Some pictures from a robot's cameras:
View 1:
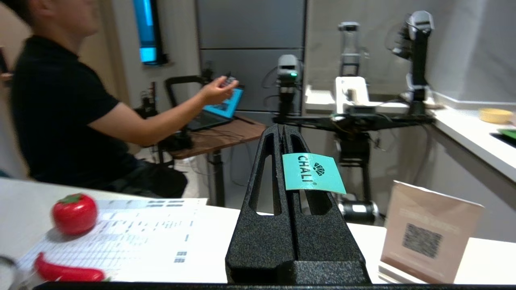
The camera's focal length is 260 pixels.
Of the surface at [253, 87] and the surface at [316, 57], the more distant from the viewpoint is the surface at [316, 57].
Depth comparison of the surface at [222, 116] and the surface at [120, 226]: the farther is the surface at [222, 116].
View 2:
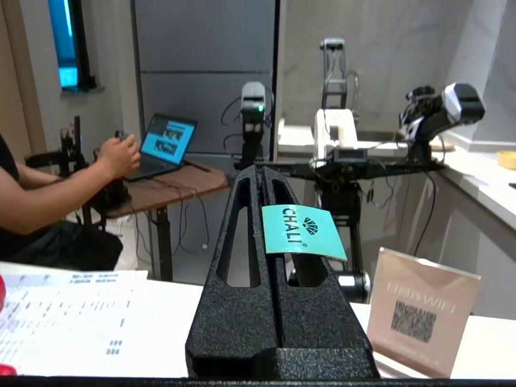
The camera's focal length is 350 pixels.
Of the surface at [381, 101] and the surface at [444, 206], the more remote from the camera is the surface at [381, 101].
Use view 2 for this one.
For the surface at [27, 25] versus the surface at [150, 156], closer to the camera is the surface at [150, 156].
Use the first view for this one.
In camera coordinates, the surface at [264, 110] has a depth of one hundred sixty-six centimetres.
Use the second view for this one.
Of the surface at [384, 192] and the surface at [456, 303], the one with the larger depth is the surface at [384, 192].
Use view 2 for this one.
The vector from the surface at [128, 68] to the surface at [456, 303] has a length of one hundred fifty-five centimetres.
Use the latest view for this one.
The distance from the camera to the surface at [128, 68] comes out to one hundred fifty-four centimetres.
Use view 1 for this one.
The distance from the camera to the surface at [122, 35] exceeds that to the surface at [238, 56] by sixty-five centimetres.
